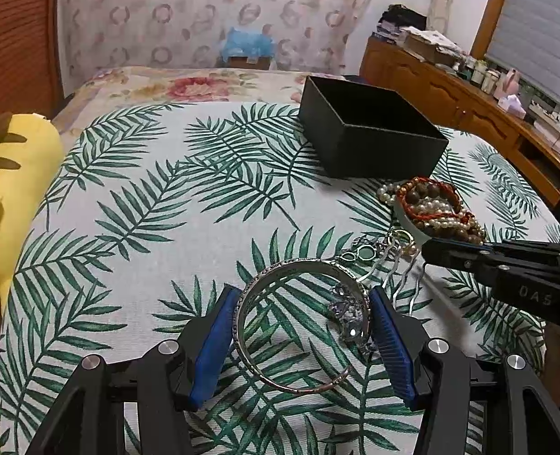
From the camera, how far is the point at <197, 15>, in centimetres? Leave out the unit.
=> 147.1
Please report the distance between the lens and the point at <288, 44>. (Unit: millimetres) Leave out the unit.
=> 1795
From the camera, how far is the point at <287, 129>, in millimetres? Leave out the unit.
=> 309
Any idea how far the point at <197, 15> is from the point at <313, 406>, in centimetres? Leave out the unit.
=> 214.4
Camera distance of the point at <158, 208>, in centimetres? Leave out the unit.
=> 20.3
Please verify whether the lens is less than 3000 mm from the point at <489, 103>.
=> yes
